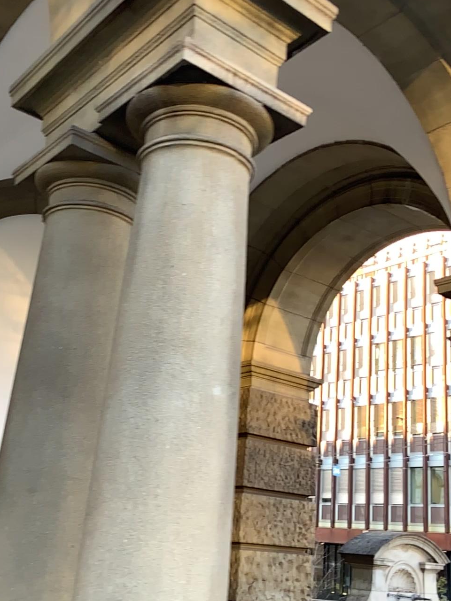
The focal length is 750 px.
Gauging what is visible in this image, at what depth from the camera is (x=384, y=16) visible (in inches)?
173

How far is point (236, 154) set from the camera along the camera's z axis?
234cm

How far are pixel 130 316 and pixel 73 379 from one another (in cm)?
58

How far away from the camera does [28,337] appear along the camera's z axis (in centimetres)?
267

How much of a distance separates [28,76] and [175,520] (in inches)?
79.7

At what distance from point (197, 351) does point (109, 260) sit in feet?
2.65

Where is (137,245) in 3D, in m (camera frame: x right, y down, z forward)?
(-0.26, -0.16, 2.21)

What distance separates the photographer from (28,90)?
3.10 metres

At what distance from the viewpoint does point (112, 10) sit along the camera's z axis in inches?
105

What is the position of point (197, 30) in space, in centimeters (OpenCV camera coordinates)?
(-9, -84, 233)

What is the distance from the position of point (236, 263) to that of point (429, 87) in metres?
3.20

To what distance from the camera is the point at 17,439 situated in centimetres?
251

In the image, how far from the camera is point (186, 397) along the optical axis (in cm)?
201

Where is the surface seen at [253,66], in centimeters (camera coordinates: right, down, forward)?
(9, -76, 243)

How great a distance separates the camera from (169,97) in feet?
7.53

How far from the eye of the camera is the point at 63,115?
2968 mm
